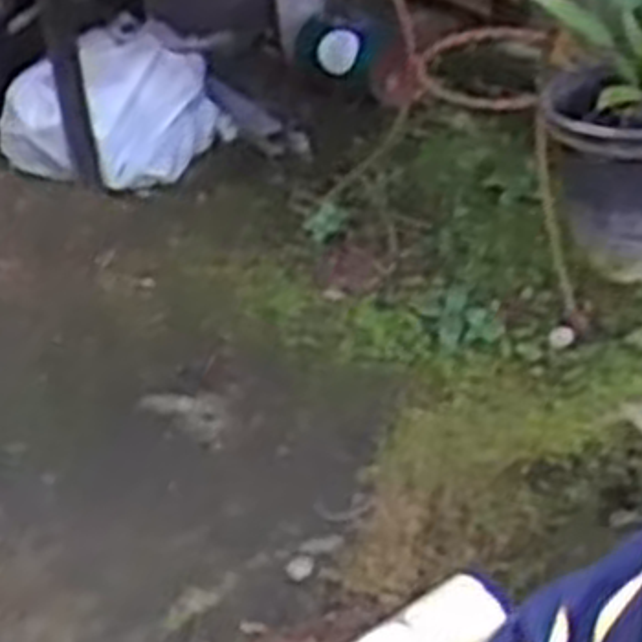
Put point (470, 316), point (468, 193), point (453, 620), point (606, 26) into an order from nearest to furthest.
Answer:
point (453, 620) < point (606, 26) < point (470, 316) < point (468, 193)

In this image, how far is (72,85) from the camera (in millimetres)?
1885

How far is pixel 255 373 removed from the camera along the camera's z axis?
1.577 metres

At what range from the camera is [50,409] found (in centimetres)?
149.5

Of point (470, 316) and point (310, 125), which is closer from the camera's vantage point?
point (470, 316)

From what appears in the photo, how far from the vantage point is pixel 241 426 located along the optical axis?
1472 mm

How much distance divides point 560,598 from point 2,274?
4.646 ft

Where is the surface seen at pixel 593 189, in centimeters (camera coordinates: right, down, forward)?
(24.5, -11.7, 132.5)

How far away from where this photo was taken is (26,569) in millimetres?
1282

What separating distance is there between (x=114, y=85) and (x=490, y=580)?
0.838 meters

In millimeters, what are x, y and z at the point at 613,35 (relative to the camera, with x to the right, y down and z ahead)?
(275, -267, 1395)

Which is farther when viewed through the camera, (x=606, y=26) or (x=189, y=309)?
(x=189, y=309)

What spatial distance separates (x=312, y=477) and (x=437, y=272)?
0.389 metres

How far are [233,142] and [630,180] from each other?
0.752 meters

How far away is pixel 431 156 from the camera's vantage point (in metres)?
1.903

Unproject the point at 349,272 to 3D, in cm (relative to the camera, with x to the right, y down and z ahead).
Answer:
(3.3, -5.7, 171.7)

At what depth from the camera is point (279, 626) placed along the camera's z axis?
50.01 inches

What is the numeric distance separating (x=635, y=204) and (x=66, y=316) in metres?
0.716

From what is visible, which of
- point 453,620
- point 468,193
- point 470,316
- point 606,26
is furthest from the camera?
point 468,193

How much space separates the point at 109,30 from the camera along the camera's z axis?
1.832 metres

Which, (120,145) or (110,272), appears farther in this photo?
(120,145)

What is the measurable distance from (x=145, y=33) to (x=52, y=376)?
1.555 ft

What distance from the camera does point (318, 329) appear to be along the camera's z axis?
164.2cm
